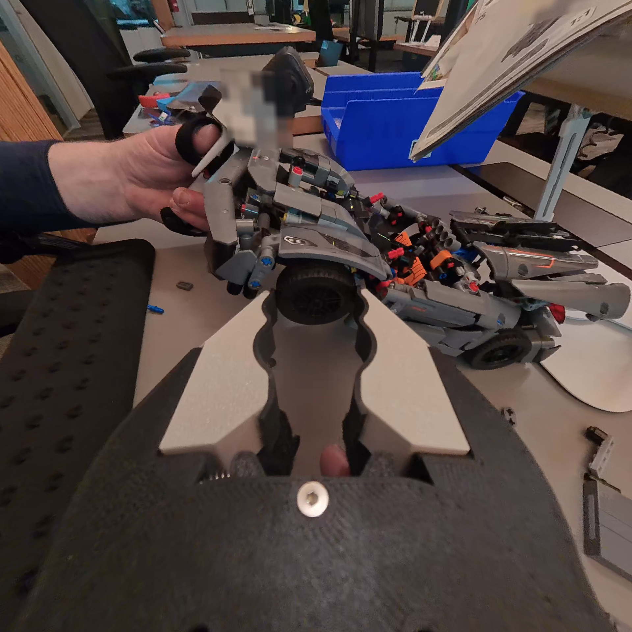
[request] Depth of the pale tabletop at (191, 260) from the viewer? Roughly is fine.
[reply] Roughly 13 inches from the viewpoint.
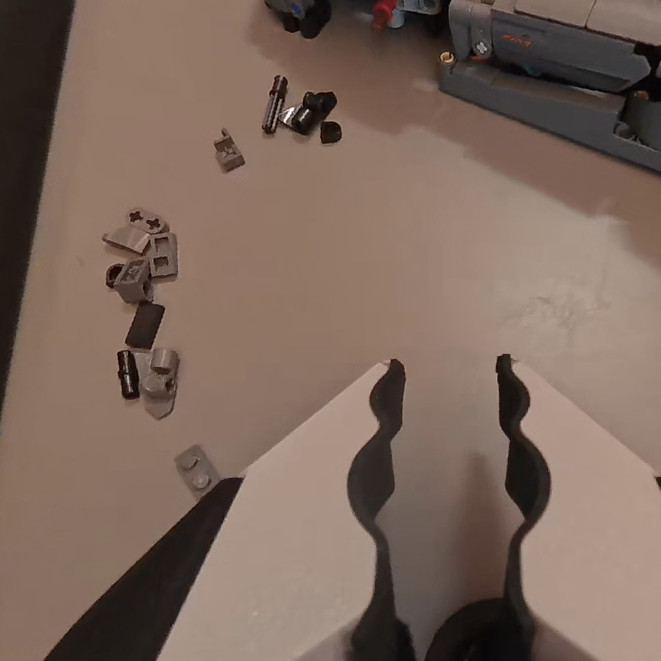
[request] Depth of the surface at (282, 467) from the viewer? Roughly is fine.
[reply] Roughly 4 inches from the viewpoint.
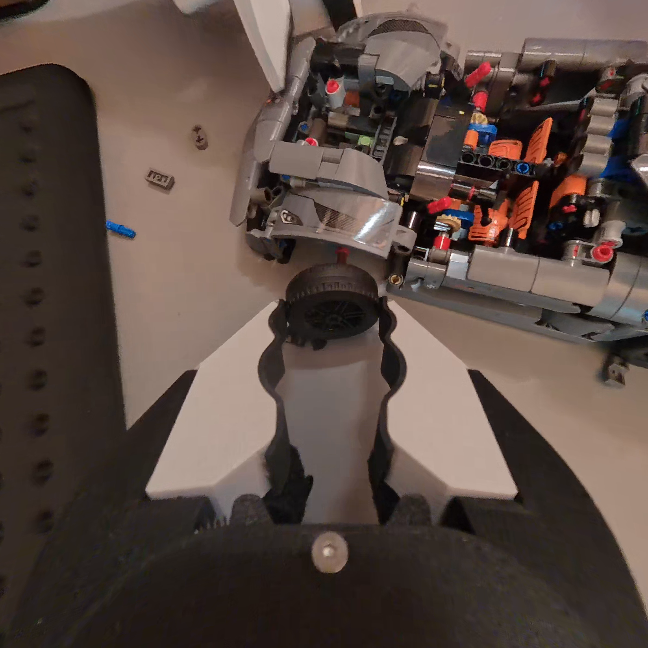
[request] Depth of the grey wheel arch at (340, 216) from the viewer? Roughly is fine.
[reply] Roughly 5 inches from the viewpoint.
